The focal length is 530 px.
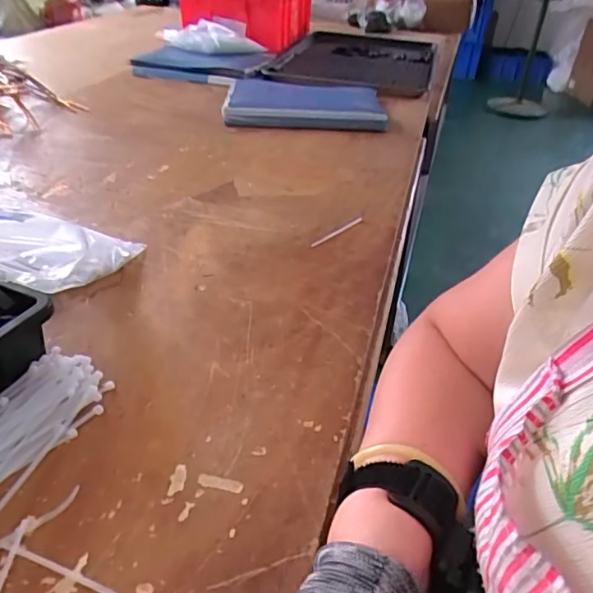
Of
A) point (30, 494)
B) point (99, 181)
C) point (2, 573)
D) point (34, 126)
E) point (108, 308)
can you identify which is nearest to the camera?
point (2, 573)

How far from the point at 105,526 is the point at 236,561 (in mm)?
91

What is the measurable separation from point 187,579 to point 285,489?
0.088 meters

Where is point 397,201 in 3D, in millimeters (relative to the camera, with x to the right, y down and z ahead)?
(147, -139, 777)

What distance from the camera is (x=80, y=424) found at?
0.421 meters

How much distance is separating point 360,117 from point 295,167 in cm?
24.1

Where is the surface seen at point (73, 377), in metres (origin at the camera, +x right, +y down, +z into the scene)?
(-0.188, 0.068, 0.453)

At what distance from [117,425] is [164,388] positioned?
2.00 inches

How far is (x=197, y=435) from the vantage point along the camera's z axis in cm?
42.0

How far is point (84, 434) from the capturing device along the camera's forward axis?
16.34 inches

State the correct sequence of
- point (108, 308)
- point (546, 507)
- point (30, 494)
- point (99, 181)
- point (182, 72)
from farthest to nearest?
point (182, 72) → point (99, 181) → point (108, 308) → point (30, 494) → point (546, 507)

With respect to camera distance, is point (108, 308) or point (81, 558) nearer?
point (81, 558)

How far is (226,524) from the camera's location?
363 millimetres

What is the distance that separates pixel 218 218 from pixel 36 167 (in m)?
0.319

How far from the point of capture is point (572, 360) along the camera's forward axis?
0.234 metres

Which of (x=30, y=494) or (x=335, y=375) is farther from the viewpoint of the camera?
(x=335, y=375)

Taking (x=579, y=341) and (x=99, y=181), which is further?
(x=99, y=181)

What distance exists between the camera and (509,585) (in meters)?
0.205

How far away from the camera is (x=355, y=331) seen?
534 mm

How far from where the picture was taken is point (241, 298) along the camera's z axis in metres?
0.568

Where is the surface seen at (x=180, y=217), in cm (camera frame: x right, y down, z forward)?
(-15.4, -10.5, 70.5)

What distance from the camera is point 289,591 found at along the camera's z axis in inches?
13.00

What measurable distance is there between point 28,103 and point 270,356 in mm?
790
